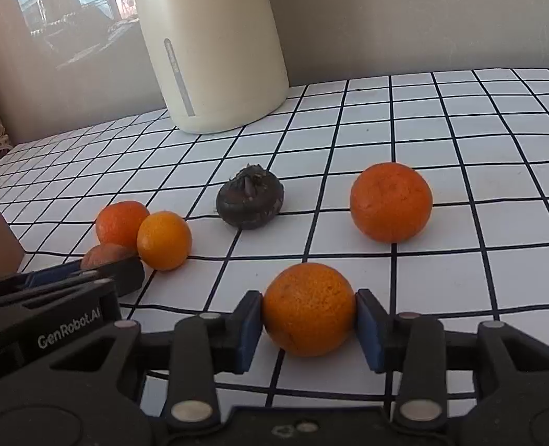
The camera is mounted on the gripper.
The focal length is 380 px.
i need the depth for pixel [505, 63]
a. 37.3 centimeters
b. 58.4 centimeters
a
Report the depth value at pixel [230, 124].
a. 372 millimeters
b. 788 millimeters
a
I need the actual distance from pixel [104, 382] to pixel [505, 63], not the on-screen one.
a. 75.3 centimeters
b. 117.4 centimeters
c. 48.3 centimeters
c
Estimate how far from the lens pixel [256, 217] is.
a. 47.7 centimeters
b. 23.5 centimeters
b
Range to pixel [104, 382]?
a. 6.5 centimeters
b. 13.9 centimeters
a
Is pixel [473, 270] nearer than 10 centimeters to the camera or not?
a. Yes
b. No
b
